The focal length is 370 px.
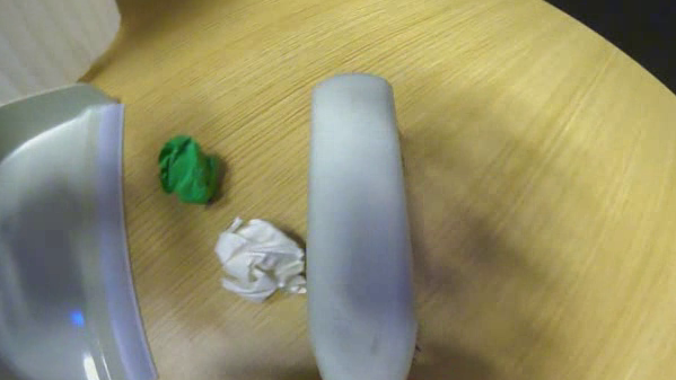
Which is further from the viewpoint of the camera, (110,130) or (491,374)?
(110,130)

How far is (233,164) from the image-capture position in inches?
7.34

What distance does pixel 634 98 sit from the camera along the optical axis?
0.212 metres

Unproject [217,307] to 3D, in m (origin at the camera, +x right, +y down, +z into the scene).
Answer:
(-0.058, 0.061, 0.155)

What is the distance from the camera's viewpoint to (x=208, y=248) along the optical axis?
16.8 centimetres

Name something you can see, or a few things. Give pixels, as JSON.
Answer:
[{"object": "broom", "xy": [360, 233]}]

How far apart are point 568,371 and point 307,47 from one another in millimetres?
264

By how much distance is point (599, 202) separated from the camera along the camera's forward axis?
0.170 m

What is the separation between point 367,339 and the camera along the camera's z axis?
0.090 metres

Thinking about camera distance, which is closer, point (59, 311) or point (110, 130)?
point (59, 311)

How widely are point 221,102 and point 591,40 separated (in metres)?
0.318

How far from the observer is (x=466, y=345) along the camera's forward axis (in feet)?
0.464

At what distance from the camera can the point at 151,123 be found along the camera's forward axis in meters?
0.201

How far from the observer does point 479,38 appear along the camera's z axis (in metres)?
0.230

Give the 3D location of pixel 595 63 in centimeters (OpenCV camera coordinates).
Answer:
(20.9, -12.8, 22.8)

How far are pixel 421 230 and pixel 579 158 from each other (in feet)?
0.384

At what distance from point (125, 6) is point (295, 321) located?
36.8 centimetres

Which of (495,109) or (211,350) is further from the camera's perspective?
(495,109)
